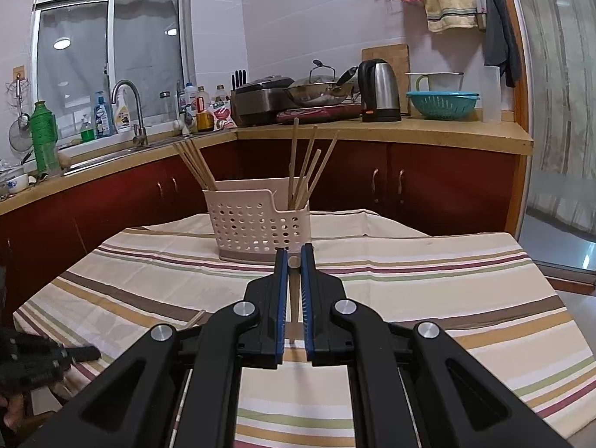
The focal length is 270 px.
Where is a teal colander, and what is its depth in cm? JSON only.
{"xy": [433, 104], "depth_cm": 84.3}
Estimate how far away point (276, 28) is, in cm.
154.7
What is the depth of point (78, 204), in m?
0.710
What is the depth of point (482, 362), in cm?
20.0
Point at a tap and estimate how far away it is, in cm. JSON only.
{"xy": [140, 138], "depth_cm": 123.0}
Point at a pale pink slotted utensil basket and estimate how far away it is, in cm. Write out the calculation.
Location: (253, 222)
Edges: (255, 179), (260, 263)
Size in pixels = √((260 - 255)² + (263 - 179)²) = 84 px
Real size ≈ 15.6 cm
Depth = focal length × real size / size in pixels = 270 × 15.6 / 84 = 50.1 cm
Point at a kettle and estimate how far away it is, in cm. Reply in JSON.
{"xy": [374, 75], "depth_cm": 82.8}
